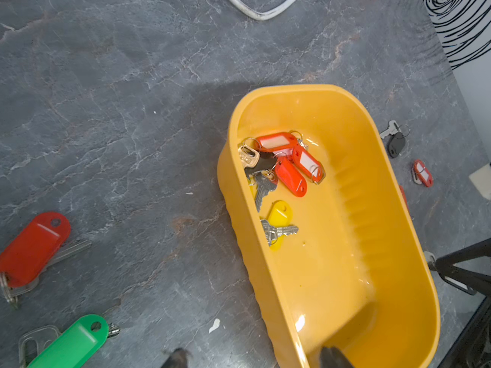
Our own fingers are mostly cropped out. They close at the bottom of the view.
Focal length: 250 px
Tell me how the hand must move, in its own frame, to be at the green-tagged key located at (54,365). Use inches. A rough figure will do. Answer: Left 5 inches, down 2 inches and forward 1 inch.
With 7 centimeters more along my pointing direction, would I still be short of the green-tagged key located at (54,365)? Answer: No.
